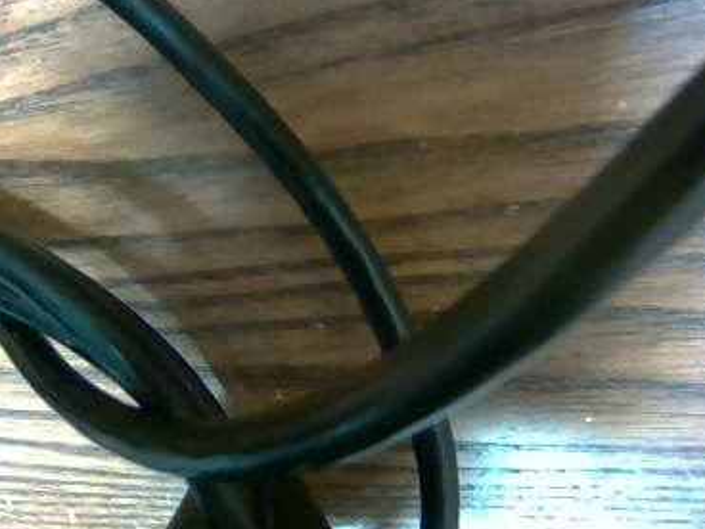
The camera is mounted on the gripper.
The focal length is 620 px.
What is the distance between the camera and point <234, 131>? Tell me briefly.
It's 0.077 m away.
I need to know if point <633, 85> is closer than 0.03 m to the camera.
no
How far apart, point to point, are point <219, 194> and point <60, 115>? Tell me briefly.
It comes to 0.024 m.
